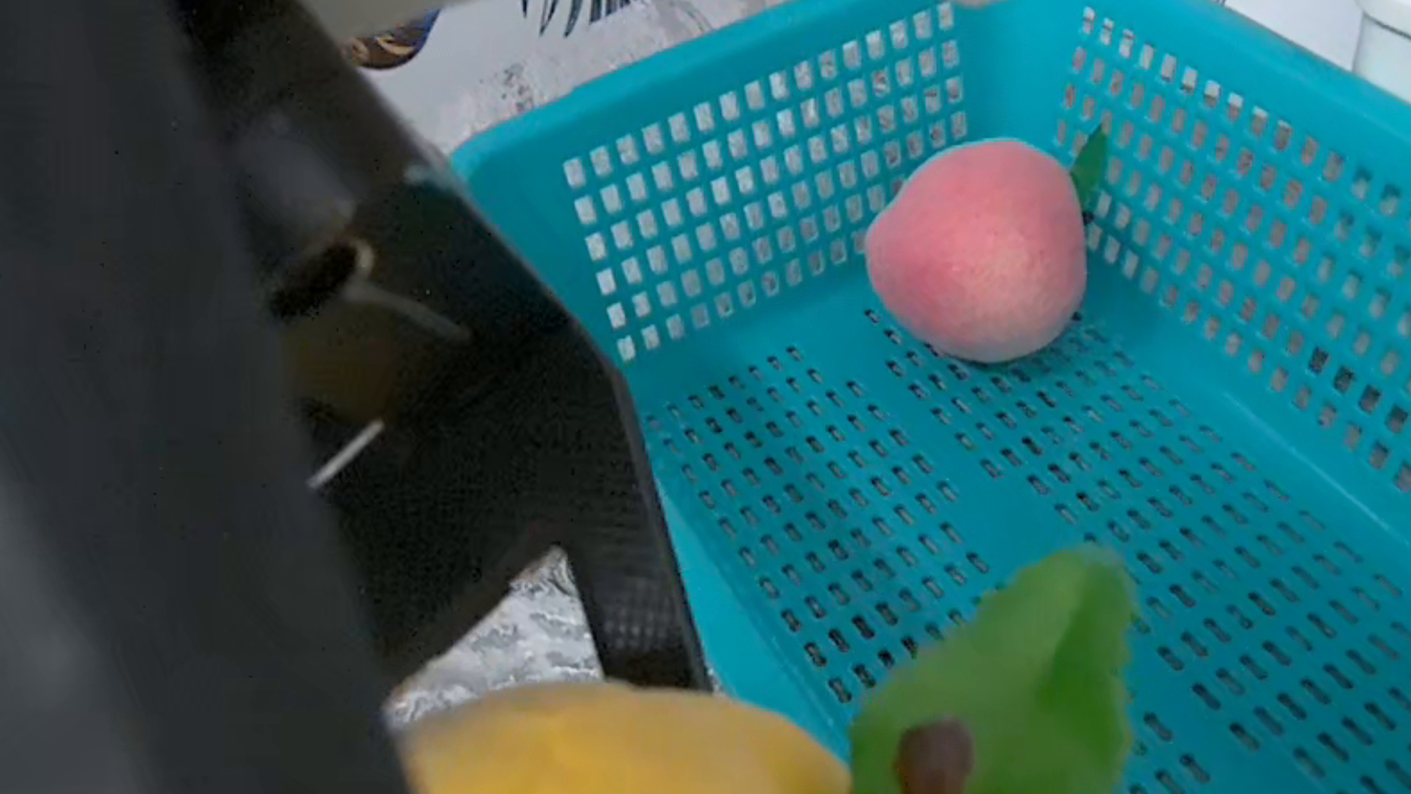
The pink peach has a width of 77 mm.
